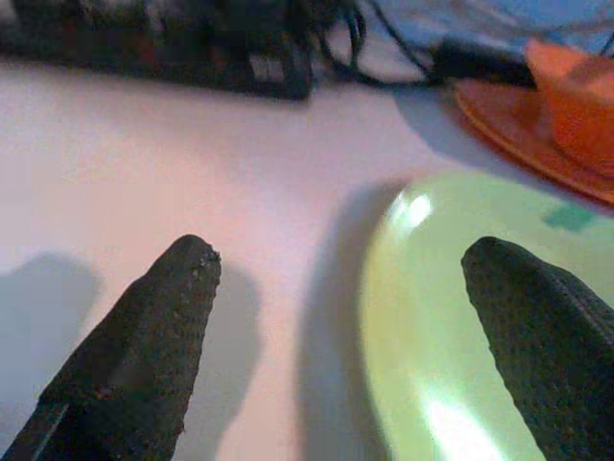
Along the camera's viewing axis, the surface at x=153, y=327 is 6.5 cm out.
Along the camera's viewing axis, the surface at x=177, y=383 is 7.2 cm out.
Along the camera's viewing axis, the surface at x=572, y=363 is 6.5 cm out.
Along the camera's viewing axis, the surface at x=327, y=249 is 18.2 cm out.
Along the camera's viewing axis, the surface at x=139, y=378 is 6.1 cm out.
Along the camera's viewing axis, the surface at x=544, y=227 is 22.0 cm out.
